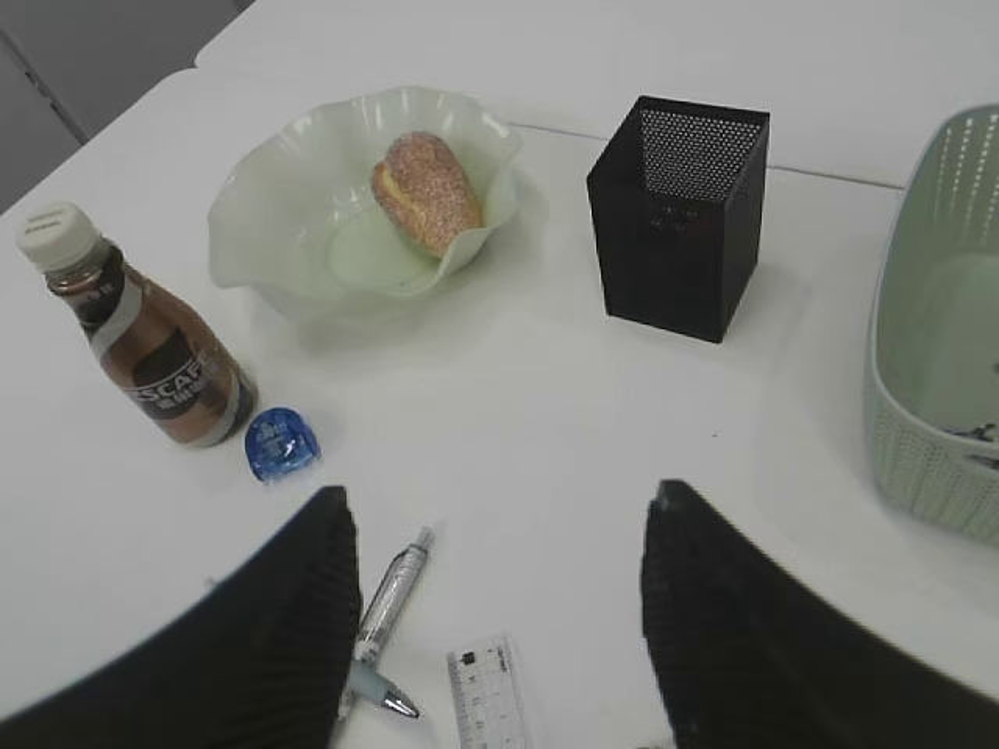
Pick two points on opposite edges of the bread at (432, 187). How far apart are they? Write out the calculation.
True span ≈ 5.7 cm
Endpoints: (391, 218), (461, 167)
Apparent span = √((461 − 391)² + (218 − 167)²) = 87 px
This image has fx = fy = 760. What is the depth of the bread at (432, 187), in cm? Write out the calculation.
Distance = focal length × true span / apparent span = 760 × 5.7 / 87 = 49.8 cm
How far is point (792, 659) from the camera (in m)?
0.072
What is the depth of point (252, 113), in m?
0.705
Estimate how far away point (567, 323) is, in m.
0.475
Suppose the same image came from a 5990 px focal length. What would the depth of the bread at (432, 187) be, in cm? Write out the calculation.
Distance = focal length × true span / apparent span = 5990 × 5.7 / 87 = 392.4 cm
